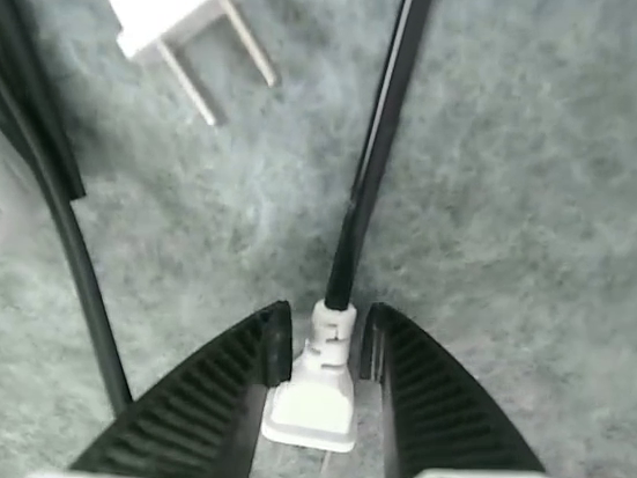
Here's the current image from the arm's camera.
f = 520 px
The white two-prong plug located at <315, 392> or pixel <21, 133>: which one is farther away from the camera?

white two-prong plug located at <315, 392>

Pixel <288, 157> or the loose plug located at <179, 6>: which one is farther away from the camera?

pixel <288, 157>

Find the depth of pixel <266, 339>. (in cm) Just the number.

11.5

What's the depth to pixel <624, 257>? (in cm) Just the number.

12.3

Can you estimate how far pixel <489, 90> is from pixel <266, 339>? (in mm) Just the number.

70

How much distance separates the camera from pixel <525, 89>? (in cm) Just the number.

10.4

